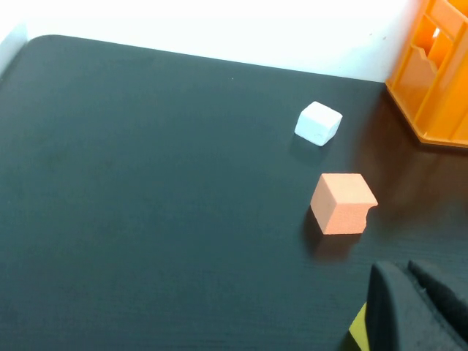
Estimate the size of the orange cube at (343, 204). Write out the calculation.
True size: about 5.8 cm
Edges: (311, 204), (376, 204)
Apparent size = 376 - 311 = 65 px
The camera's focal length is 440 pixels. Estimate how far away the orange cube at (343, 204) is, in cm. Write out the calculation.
Distance = focal length * true size / apparent size = 440 * 5.8 / 65 = 39.3 cm
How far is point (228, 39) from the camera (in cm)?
59.0
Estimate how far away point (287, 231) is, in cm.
37.3
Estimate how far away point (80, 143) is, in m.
0.415
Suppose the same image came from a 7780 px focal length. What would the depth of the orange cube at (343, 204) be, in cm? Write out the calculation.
Distance = focal length * true size / apparent size = 7780 * 5.8 / 65 = 694.2 cm
